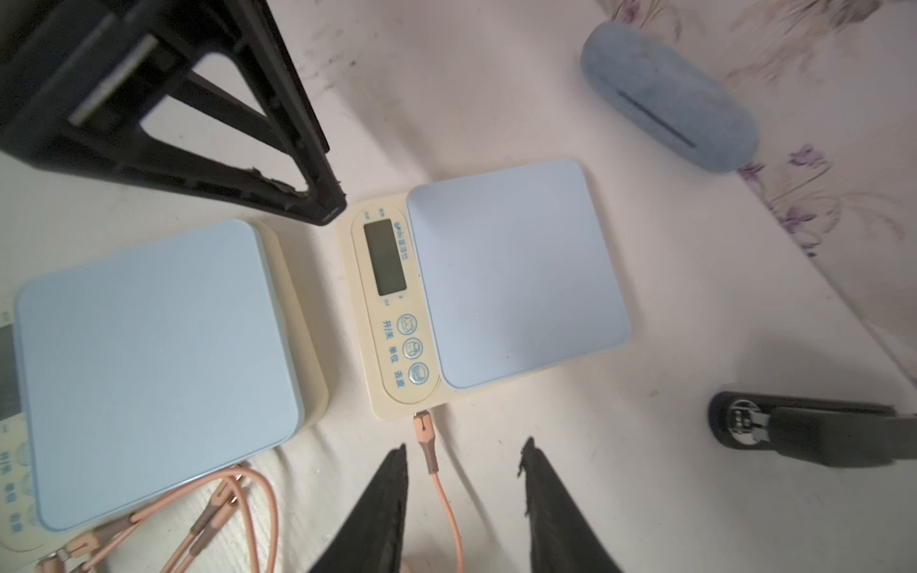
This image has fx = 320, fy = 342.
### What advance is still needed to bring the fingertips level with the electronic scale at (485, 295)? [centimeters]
11.8

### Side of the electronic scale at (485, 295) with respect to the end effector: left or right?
right

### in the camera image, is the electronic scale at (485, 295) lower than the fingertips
no

